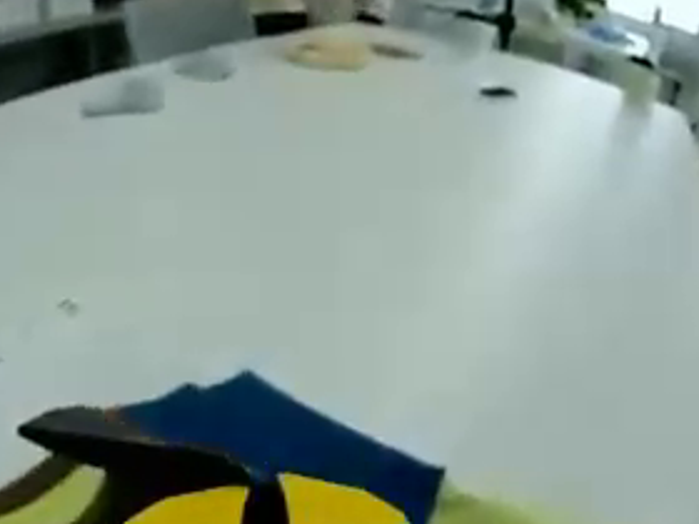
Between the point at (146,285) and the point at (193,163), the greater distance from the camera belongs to the point at (193,163).
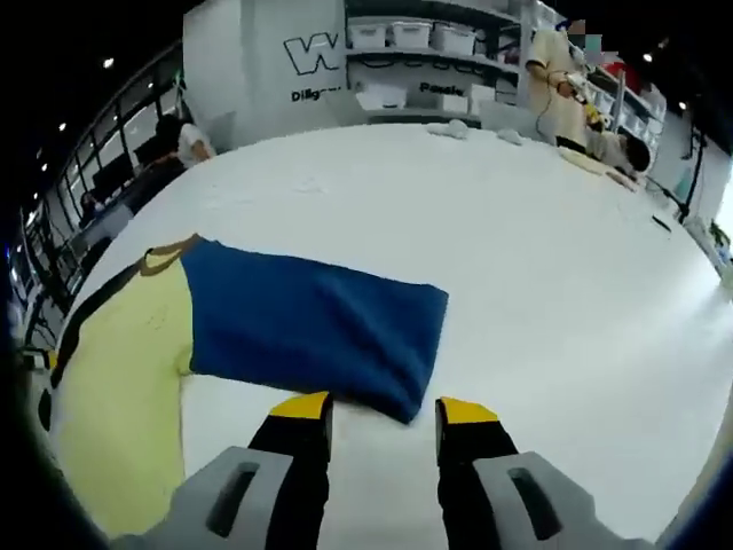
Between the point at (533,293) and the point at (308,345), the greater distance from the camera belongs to the point at (533,293).
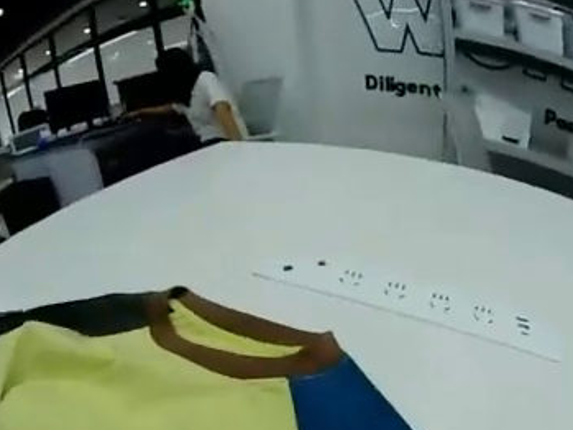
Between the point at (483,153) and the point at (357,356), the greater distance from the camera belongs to the point at (483,153).
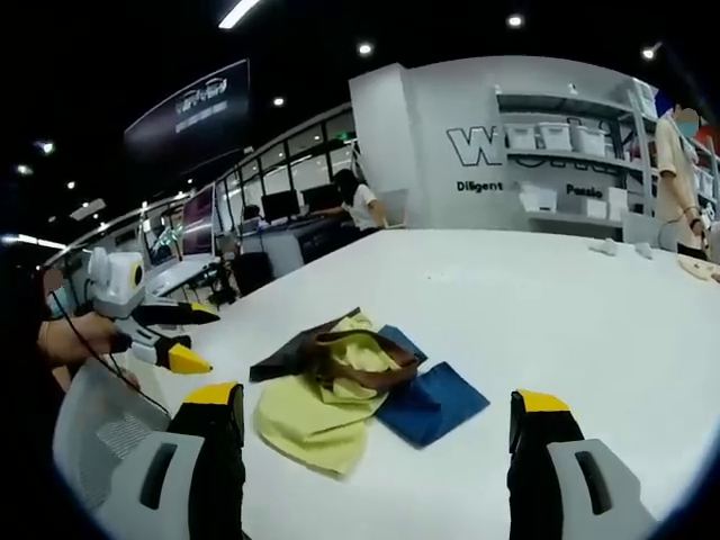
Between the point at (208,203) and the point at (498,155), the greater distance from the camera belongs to the point at (498,155).
